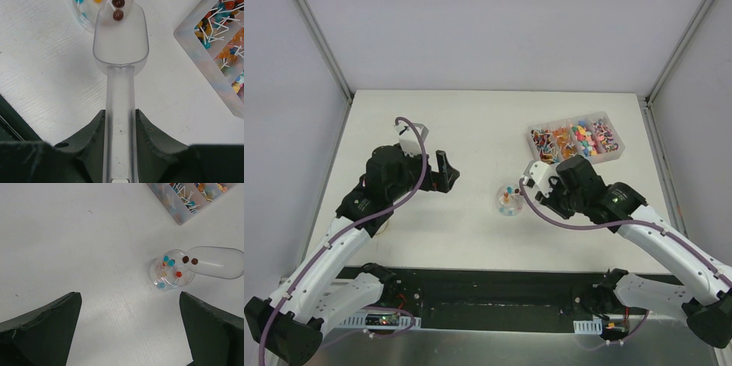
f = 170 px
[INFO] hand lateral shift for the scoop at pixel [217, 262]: 6.3 inches to the right
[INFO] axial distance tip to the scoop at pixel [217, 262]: 5.4 inches
